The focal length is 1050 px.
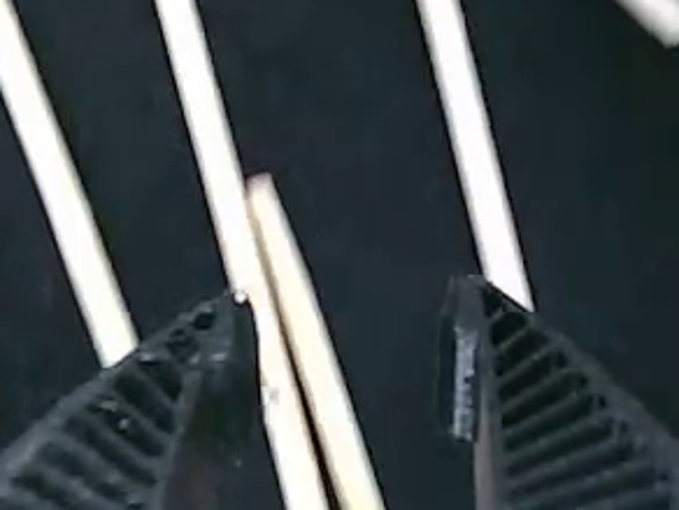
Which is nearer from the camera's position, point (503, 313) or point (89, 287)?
point (503, 313)

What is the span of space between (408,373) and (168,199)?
0.159 feet

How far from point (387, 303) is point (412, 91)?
0.037 meters

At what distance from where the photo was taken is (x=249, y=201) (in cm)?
17.4

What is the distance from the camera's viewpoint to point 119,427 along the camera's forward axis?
106mm

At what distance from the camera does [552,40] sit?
0.185 meters

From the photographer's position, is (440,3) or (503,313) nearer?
(503,313)

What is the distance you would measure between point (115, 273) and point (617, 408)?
9.1 centimetres

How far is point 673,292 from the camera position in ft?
0.582

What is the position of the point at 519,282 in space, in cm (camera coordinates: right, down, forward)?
(3.0, 0.5, 17.4)

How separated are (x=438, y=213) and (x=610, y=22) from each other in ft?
0.158

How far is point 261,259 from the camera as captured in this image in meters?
0.173

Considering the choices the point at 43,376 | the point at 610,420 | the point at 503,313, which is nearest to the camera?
the point at 610,420

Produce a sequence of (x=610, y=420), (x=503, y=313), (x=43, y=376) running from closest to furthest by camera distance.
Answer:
1. (x=610, y=420)
2. (x=503, y=313)
3. (x=43, y=376)

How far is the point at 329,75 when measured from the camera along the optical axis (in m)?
0.180

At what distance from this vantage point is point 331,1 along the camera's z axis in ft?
0.601

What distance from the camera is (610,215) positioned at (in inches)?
7.06

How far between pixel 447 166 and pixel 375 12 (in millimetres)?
30

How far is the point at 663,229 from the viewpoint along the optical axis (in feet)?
0.589

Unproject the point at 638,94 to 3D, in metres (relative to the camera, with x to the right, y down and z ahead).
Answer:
(0.053, -0.028, 0.184)

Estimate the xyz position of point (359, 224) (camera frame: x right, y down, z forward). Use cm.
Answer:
(0.3, -0.5, 17.5)

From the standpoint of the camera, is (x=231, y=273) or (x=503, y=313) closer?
(x=503, y=313)
